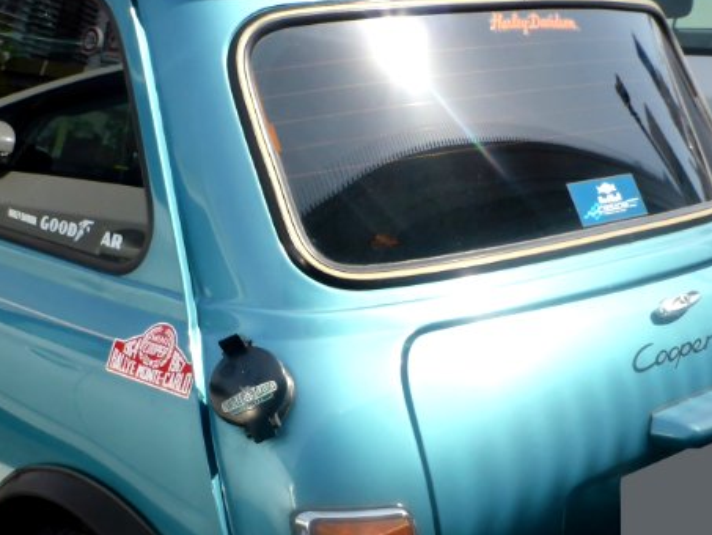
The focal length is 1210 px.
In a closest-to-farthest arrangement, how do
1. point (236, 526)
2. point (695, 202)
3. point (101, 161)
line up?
point (236, 526), point (101, 161), point (695, 202)

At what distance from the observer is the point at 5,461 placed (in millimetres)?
2294

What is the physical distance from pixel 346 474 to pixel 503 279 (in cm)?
52

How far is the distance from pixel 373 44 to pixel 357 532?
0.90m

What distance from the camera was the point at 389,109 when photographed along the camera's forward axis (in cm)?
220

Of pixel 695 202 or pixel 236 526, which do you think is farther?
pixel 695 202

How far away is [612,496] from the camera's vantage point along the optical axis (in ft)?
6.84

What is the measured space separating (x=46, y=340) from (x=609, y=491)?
40.7 inches

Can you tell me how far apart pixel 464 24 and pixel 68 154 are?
794 millimetres

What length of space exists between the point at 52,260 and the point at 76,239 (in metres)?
0.07

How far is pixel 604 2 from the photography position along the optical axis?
2705 mm

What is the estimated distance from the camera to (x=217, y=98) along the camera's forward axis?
206 centimetres

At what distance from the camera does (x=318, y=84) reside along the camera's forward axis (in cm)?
214

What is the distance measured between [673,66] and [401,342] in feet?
4.01

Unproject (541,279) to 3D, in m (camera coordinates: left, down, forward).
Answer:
(-0.33, 0.02, 2.20)

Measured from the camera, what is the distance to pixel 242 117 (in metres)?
2.05

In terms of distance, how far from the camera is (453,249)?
2.16 m

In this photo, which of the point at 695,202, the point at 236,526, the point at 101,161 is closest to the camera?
the point at 236,526

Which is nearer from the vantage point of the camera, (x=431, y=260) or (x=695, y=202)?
(x=431, y=260)

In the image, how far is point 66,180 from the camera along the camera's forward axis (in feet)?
7.57

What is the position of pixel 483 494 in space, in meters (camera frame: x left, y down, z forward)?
(-0.20, 0.36, 1.91)

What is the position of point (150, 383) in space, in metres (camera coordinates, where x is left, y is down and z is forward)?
(0.34, 0.19, 1.99)

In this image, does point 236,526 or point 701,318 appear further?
point 701,318
